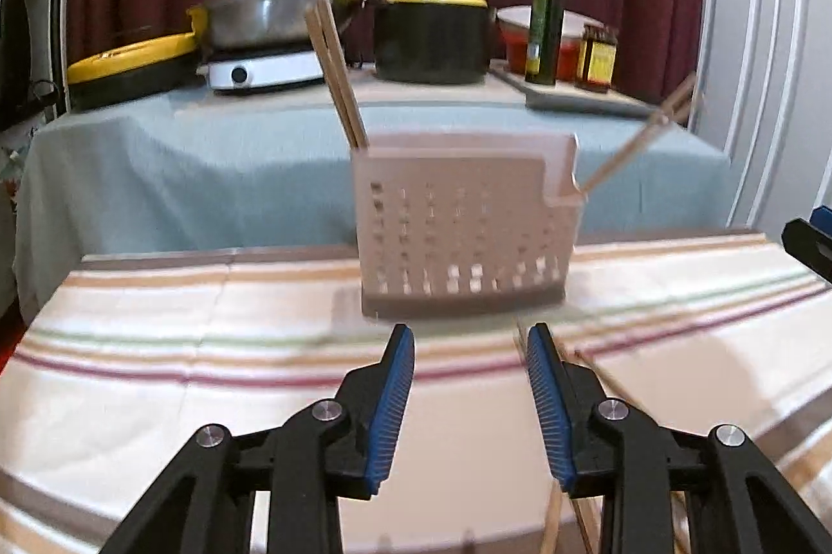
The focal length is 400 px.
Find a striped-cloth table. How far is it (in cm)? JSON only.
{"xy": [182, 400], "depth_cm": 21.8}
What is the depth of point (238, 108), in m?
0.50
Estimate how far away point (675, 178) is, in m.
0.61
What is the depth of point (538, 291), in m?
0.35
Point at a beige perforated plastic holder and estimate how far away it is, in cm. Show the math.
Location: (464, 234)
Endpoints: (356, 229), (582, 211)
Size in the image = sqrt((582 - 356)^2 + (229 - 211)^2) = 227 px
Real size ≈ 18.0 cm
Distance from the camera = focal length * real size / size in the image = 400 * 18.0 / 227 = 31.7 cm
